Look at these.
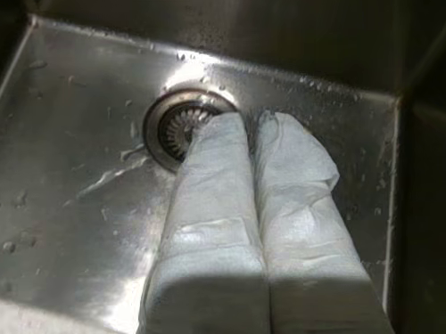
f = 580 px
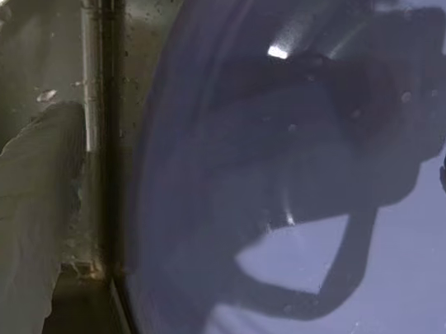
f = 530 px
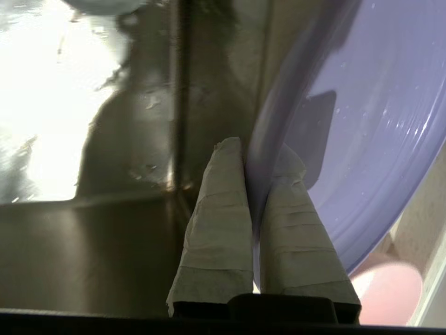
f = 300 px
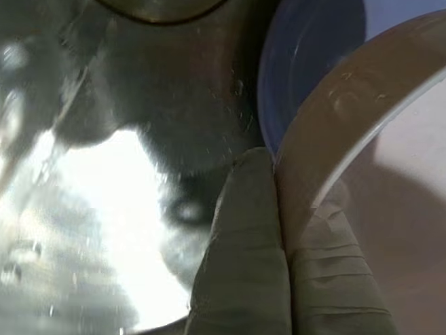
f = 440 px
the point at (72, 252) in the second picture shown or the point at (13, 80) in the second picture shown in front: The point at (13, 80) in the second picture shown.
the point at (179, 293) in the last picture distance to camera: 34.9 centimetres.
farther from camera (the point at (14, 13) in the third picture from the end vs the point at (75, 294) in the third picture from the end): The point at (75, 294) in the third picture from the end.
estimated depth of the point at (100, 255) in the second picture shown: 39.3 centimetres.
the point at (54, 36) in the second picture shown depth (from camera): 32.7 centimetres.
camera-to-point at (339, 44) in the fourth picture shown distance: 31.5 centimetres.
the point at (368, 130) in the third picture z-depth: 19.2 centimetres.
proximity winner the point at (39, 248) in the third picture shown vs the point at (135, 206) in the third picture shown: The point at (39, 248) in the third picture shown.
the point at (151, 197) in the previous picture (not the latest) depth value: 42.4 centimetres.
